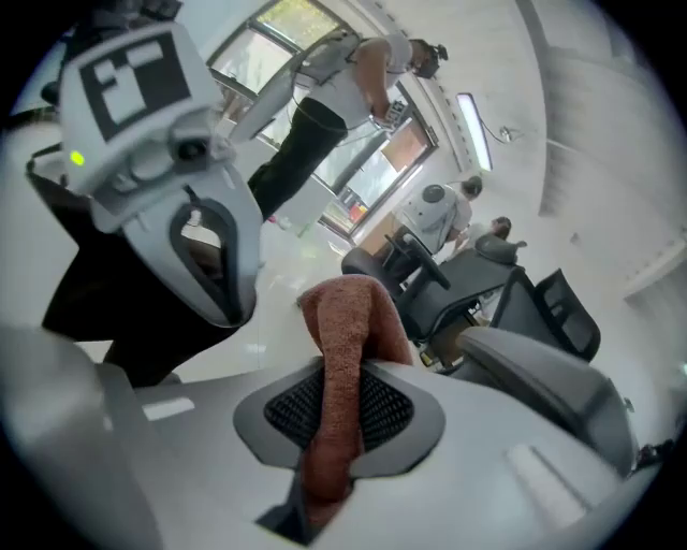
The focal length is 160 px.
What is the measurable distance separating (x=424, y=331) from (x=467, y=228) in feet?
3.591

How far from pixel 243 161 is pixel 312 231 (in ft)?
3.901

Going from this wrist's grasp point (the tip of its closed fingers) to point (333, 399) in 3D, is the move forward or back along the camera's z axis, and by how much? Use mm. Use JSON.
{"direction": "back", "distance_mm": 30}

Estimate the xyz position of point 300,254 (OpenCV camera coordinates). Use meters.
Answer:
(-0.399, -0.193, 1.423)

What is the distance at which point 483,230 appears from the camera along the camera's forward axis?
107.4cm

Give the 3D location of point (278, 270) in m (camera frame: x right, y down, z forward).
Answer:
(-0.440, -0.036, 1.040)

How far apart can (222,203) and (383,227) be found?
284.6cm

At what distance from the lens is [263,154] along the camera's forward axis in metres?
1.266

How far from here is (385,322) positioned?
9.6 cm

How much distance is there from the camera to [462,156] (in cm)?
226.6

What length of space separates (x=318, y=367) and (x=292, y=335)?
74.1cm

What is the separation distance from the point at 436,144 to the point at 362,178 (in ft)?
5.265

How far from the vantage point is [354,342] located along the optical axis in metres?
0.088

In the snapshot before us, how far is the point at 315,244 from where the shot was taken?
185.3 centimetres

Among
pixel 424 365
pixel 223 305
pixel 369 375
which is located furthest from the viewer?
pixel 424 365

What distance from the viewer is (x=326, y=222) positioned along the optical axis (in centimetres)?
289.4

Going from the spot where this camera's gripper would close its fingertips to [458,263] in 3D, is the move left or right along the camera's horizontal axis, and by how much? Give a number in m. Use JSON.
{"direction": "right", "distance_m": 0.717}

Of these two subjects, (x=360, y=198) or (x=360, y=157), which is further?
(x=360, y=198)

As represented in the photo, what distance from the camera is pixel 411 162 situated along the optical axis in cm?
258.3

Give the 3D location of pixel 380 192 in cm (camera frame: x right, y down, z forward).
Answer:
(68.8, -157.8, 286.4)

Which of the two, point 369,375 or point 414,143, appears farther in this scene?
point 414,143

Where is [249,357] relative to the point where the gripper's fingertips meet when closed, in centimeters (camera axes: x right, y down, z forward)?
(-35.1, 25.5, 41.7)

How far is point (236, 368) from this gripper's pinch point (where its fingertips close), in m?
0.577

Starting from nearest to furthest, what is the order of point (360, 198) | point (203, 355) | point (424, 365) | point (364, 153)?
point (203, 355), point (424, 365), point (364, 153), point (360, 198)

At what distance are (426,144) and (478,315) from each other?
10.027 ft

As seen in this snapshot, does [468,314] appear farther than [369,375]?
Yes

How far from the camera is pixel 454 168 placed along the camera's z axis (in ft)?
8.379
